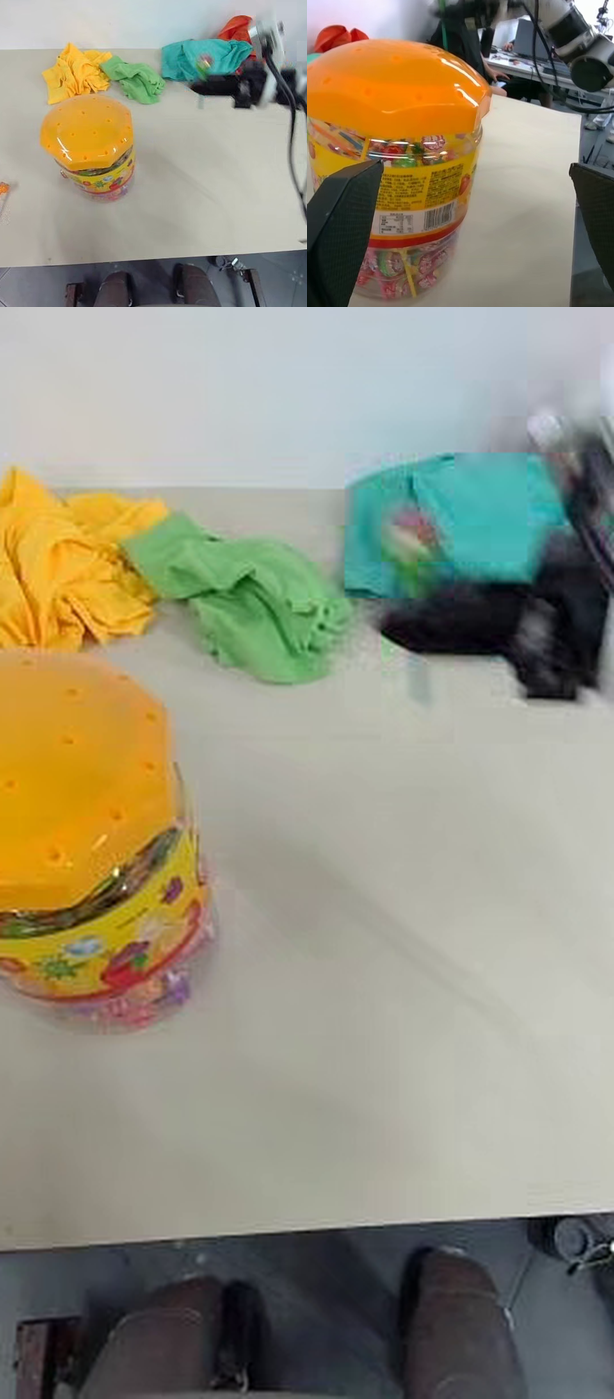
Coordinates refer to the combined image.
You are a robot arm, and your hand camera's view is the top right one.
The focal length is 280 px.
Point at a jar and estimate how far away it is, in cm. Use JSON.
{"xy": [395, 124], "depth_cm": 15.3}
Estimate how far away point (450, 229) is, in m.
0.220
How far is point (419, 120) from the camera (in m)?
0.156
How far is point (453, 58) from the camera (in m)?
0.197
